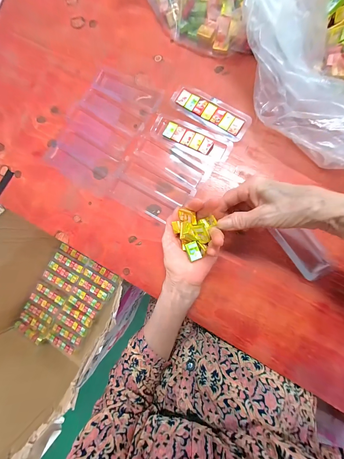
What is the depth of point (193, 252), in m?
0.25
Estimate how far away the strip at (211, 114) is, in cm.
31.1
